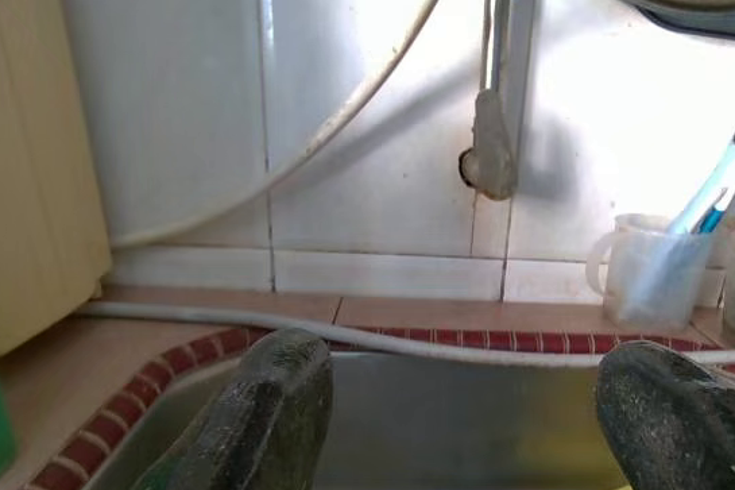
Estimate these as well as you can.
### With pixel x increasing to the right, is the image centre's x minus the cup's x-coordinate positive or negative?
negative

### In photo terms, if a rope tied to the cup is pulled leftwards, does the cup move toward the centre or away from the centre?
toward the centre

